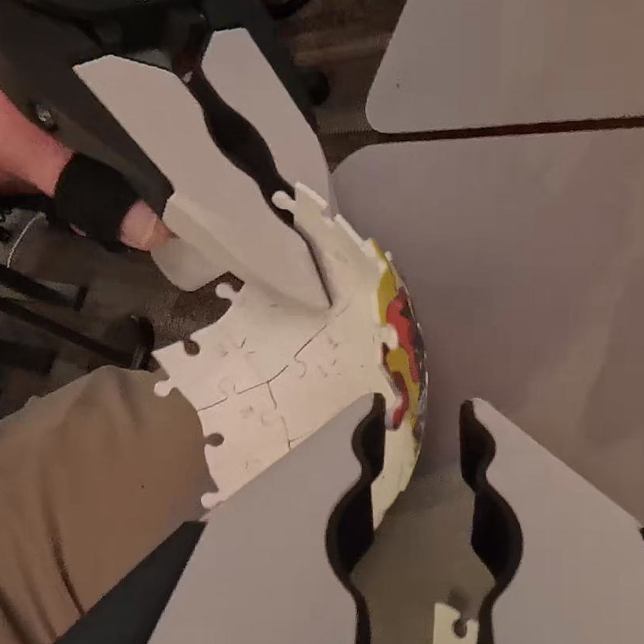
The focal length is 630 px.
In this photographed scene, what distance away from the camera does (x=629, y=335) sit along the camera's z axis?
184 millimetres

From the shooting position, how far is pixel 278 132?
23.2 centimetres

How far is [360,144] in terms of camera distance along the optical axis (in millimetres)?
1517

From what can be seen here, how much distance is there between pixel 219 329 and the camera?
9.88 inches

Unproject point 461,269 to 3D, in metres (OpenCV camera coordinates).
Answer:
(0.055, -0.017, 0.240)

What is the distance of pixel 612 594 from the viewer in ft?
0.235

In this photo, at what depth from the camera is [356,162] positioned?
1.017 ft

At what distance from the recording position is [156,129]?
0.211 metres

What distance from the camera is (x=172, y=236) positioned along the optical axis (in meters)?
0.230

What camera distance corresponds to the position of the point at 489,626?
69 mm
